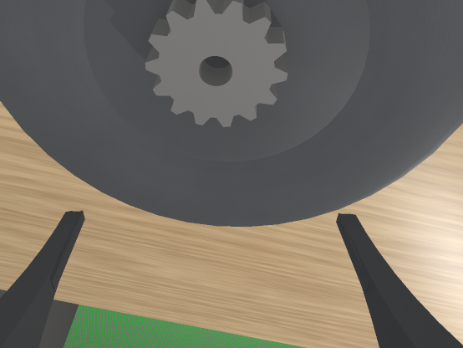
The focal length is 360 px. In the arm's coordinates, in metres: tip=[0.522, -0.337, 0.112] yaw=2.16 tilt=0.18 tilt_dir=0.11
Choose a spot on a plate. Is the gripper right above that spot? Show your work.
Plate: pixel (300, 150)
Where the gripper would land: (221, 115)
Error right in the picture ≈ 0.042 m
Error up in the picture ≈ -0.032 m
Picture right, in the arm's axes = (cos(yaw), sin(yaw)) = (cos(2.16), sin(2.16)) = (-0.556, 0.831)
Picture up, in the arm's axes = (-sin(yaw), cos(yaw)) = (-0.831, -0.556)
Move = error right × picture right + error up × picture up = 0.042 × (-0.556, 0.831) + (-0.032) × (-0.831, -0.556) = (0.003, 0.053) m
New position = tip + move = (0.522, -0.337) + (0.003, 0.053) = (0.525, -0.284) m
Length of the move = √(0.003² + 0.053²) = 0.053 m
Lined up (within 0.02 m)? 0.053 ≥ 0.02, so no
